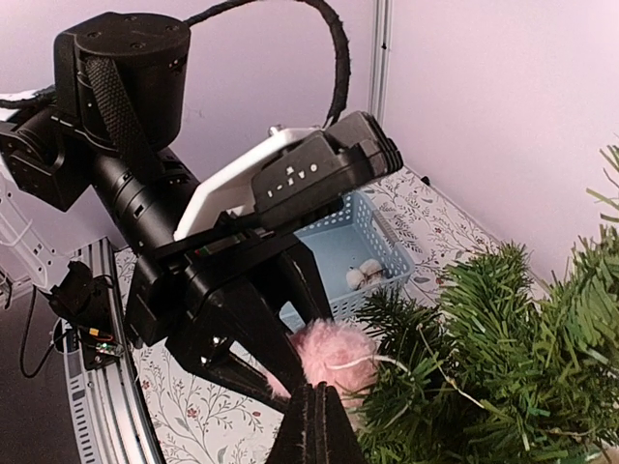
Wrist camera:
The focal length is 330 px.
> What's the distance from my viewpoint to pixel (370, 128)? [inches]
4.1 inches
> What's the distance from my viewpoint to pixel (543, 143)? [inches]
18.0 inches
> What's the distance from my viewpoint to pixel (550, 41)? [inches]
14.2 inches
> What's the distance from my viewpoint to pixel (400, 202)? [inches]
27.7 inches
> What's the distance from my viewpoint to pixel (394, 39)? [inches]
26.0 inches
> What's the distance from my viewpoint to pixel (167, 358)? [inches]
18.4 inches
